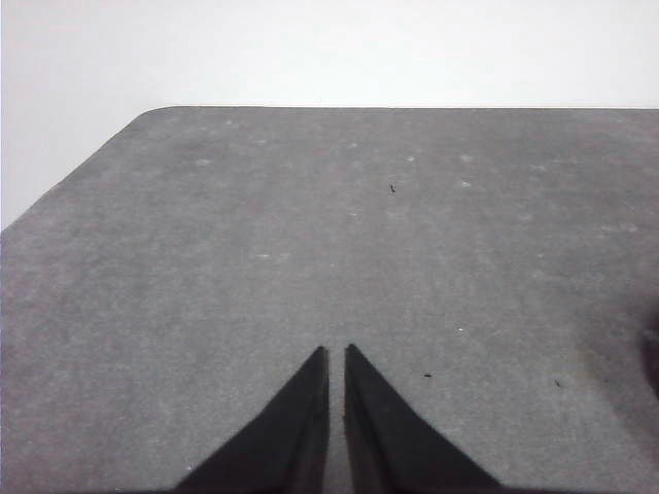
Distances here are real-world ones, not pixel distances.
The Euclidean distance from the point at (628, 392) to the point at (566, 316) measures 6.4 cm.
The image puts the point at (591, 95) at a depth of 70.7 cm.
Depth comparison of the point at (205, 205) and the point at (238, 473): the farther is the point at (205, 205).
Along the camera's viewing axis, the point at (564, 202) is 45.4 cm out.
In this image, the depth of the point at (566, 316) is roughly 31.4 cm.
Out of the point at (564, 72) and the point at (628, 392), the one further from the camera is the point at (564, 72).
